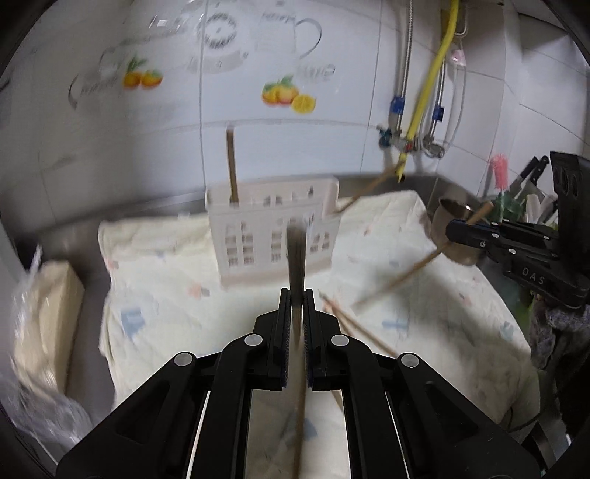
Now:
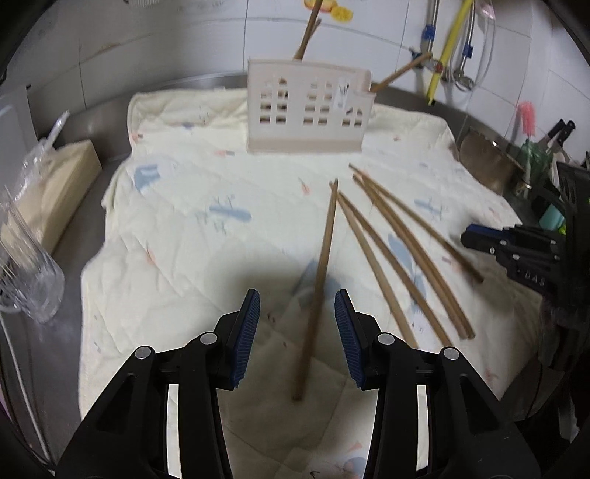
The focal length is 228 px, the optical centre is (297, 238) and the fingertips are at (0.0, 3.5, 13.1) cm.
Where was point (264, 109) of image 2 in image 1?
[230, 253]
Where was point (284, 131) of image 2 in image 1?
[253, 269]
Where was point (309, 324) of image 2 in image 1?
[295, 457]
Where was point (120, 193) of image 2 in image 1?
[115, 343]
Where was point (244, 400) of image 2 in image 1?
out of view
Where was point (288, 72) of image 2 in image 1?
[250, 217]
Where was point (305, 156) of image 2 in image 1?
[276, 287]
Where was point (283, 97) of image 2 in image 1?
[248, 241]
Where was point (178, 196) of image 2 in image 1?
[167, 349]
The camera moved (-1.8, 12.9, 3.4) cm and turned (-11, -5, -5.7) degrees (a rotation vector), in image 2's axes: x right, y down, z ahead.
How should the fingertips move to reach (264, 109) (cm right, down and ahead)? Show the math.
In image 1: (230, 253)
Lens distortion: too large to triangulate
Estimated depth ≈ 27.2 cm
Right of the camera ≈ -4.5 cm
Down from the camera ≈ -17.5 cm
From the fingertips = (right, down, depth) - fingertips = (-4.5, -17.5, 27.2) - (0.0, 3.5, 13.1) = (-4.5, -21.0, 14.1) cm
Would closing now pinch that exact spot? no
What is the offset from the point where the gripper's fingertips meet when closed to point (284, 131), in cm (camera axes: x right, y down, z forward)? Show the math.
In image 1: (253, 269)
Lens distortion: too large to triangulate
Estimated depth ≈ 30.1 cm
Right of the camera ≈ -1.8 cm
Down from the camera ≈ -15.3 cm
From the fingertips = (right, down, depth) - fingertips = (-1.8, -15.3, 30.1) - (0.0, 3.5, 13.1) = (-1.8, -18.8, 17.0) cm
Would closing now pinch that exact spot? no
